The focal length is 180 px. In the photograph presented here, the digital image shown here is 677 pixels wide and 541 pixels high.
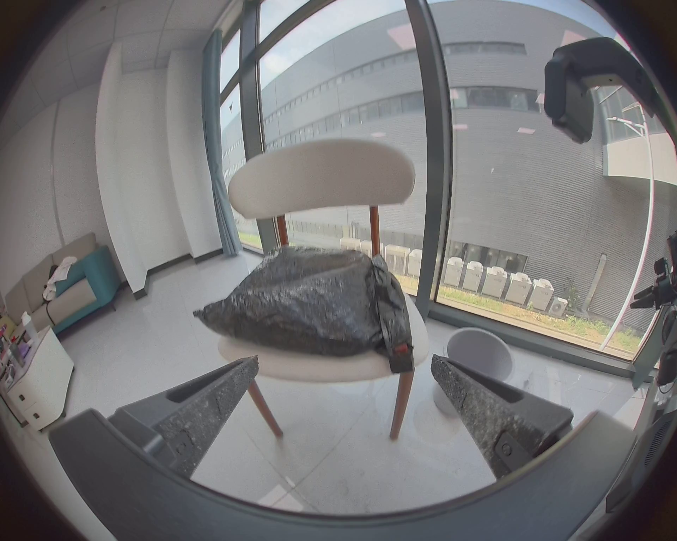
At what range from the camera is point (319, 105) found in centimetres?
94.1

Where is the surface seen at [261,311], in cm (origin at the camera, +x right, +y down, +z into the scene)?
(-11.6, 6.1, 26.1)

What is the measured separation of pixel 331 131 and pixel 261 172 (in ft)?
2.763

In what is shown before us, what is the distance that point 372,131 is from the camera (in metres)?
0.826

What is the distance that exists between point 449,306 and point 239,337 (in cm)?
99.2

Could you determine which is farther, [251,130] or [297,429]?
[251,130]

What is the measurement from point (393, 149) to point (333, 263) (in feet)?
1.047

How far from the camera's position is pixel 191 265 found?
6.464 ft

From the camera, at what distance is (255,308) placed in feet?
0.863

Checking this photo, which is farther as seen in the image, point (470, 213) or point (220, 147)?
point (220, 147)

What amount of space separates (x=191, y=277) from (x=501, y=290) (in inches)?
100.45

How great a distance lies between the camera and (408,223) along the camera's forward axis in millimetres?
897

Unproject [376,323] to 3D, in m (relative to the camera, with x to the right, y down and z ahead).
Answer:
(0.062, 0.085, 0.285)

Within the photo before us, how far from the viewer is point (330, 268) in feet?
1.385

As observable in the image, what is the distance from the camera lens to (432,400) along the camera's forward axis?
0.525 meters

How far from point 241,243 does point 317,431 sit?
2.227m

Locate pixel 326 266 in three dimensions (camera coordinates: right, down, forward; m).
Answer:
(-0.027, -0.010, 0.431)

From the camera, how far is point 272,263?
42.7cm

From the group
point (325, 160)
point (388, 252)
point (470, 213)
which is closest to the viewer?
point (325, 160)

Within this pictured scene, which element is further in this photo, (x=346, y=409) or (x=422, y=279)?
(x=422, y=279)

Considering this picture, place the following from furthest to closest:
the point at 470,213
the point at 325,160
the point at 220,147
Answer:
1. the point at 220,147
2. the point at 470,213
3. the point at 325,160

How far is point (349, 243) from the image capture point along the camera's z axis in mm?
1223

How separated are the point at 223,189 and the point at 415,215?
6.872 ft
